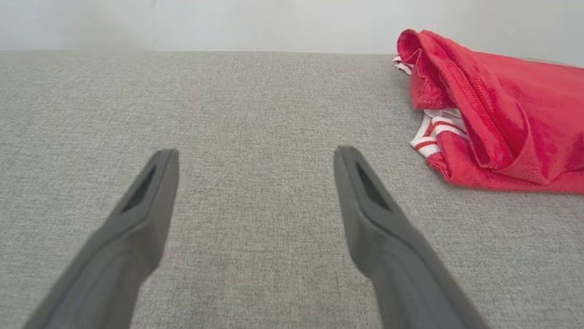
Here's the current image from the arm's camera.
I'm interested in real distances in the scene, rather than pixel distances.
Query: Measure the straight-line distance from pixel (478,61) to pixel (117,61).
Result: about 0.295 meters
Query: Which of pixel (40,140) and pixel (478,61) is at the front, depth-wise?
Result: pixel (40,140)
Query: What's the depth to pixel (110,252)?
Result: about 0.076 meters
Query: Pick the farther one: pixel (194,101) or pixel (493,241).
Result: pixel (194,101)
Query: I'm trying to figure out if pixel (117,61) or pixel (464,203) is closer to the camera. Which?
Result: pixel (464,203)
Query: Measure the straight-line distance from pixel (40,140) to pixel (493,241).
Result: about 0.257 meters
